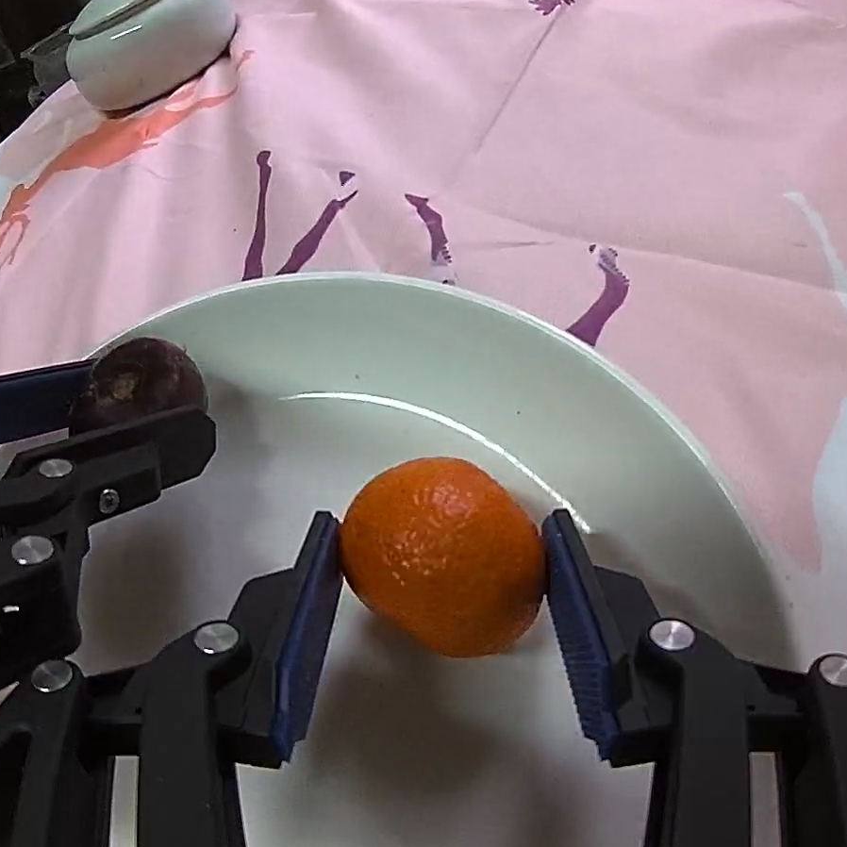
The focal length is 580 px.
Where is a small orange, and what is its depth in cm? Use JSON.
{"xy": [440, 554], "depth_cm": 10.7}
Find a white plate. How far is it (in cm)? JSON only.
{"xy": [440, 838], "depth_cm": 10.7}
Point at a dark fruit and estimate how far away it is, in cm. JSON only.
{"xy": [147, 374], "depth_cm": 13.8}
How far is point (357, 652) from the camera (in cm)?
13.5
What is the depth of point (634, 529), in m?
0.125
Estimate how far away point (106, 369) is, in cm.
13.7
